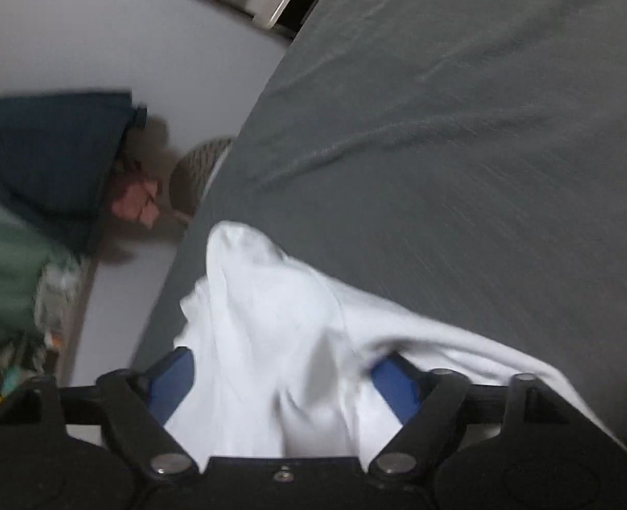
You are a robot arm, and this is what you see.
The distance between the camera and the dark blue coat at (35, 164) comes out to 0.990m.
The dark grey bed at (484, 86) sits 0.143m from the camera.
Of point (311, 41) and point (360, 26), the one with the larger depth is point (311, 41).
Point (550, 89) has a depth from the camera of 0.113m.
